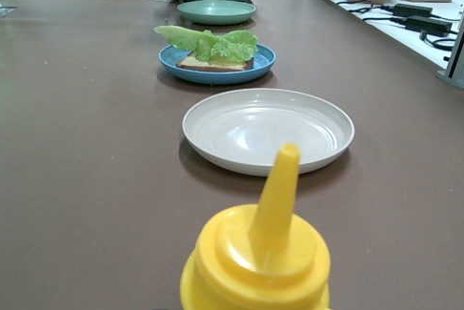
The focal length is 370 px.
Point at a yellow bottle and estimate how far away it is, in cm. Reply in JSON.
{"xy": [254, 279], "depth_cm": 9.0}
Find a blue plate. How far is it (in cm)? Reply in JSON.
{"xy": [170, 55], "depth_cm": 63.6}
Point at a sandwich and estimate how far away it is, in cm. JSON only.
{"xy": [227, 52], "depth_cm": 60.5}
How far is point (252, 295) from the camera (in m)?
0.09
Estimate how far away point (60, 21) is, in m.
0.87
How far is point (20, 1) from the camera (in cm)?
102.3
